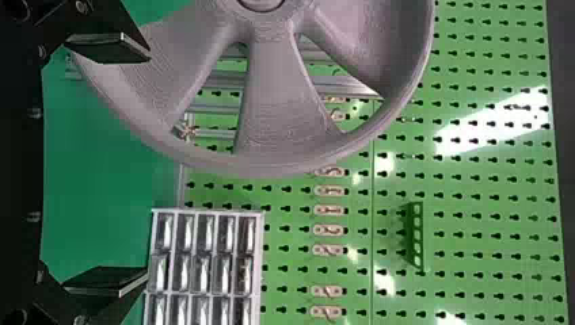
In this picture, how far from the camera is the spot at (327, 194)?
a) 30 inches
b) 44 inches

a

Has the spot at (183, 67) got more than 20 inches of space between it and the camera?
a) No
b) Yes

a

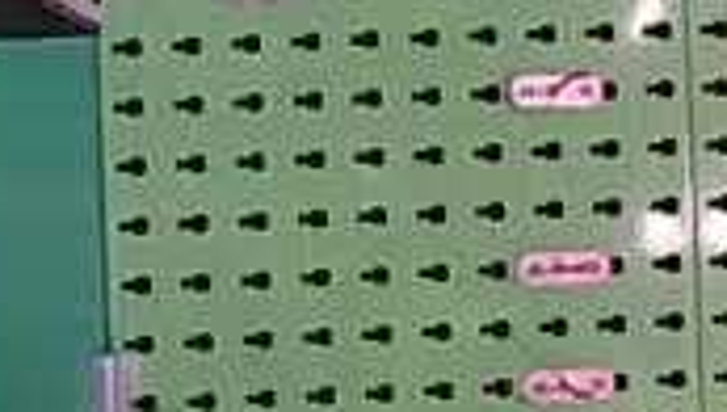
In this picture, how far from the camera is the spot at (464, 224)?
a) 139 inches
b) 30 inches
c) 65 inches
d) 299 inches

b

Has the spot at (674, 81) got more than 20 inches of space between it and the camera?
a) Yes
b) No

a

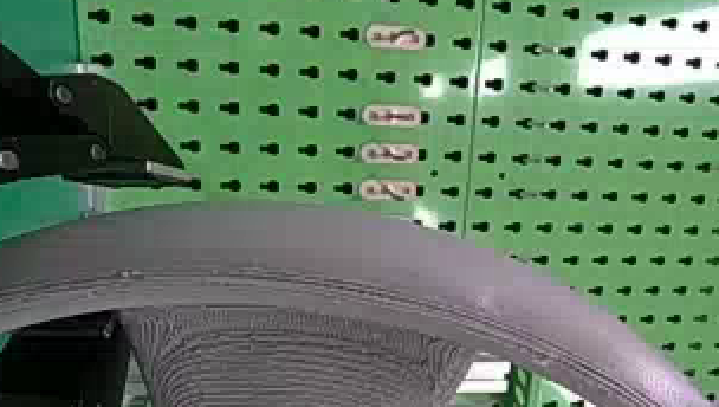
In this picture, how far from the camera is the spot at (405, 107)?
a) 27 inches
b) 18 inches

a

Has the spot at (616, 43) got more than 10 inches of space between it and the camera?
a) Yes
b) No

a

